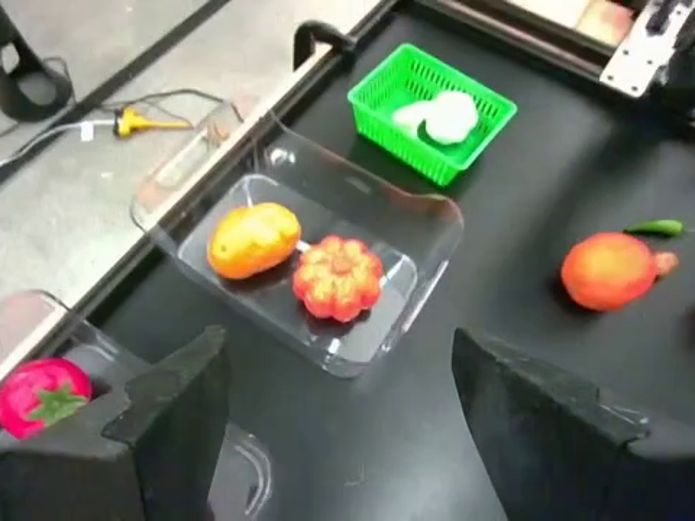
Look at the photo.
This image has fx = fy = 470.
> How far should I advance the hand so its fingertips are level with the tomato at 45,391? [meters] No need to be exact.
The approach depth from the fingertips to the tomato at 45,391 is about 0.22 m.
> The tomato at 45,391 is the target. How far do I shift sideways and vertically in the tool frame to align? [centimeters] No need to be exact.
The in-plane displacement from the gripper axis to the tomato at 45,391 amounts to 22 cm to the left and 17 cm down.
